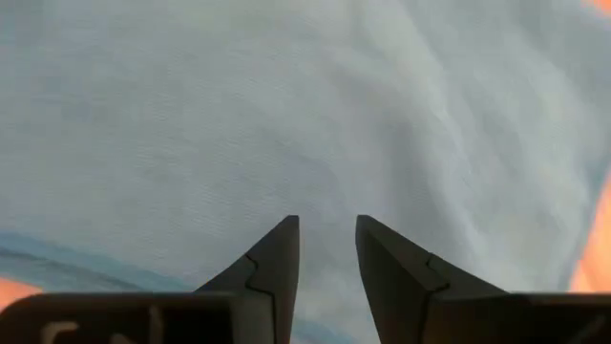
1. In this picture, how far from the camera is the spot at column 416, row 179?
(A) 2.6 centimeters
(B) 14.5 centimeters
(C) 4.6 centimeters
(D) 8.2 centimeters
B
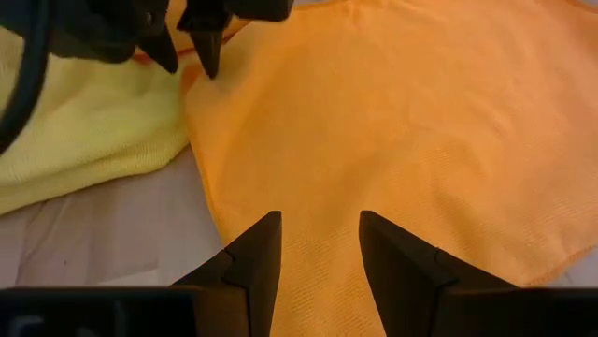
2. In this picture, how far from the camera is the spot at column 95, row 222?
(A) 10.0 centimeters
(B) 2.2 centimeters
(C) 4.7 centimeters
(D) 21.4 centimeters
D
